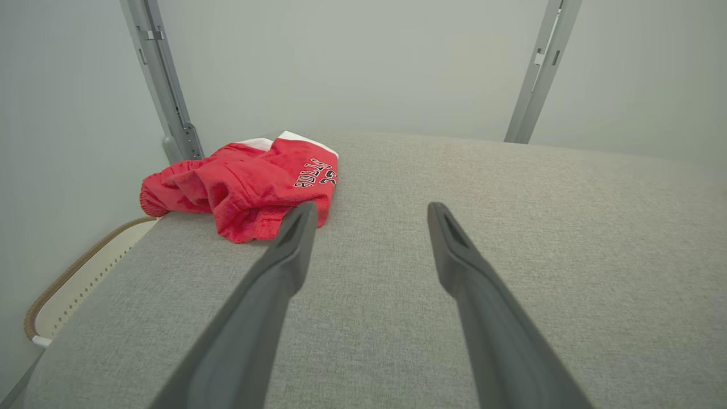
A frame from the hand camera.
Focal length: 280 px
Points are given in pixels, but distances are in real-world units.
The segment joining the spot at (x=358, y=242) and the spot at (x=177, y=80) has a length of 0.837 m.
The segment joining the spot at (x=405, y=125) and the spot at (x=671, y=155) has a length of 0.797 m.
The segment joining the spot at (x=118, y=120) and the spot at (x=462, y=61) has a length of 0.821 m.
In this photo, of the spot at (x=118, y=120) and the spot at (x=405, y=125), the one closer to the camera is the spot at (x=118, y=120).
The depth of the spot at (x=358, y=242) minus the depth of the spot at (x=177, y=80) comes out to -0.516 m.
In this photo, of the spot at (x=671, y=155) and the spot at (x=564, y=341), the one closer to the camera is the spot at (x=564, y=341).
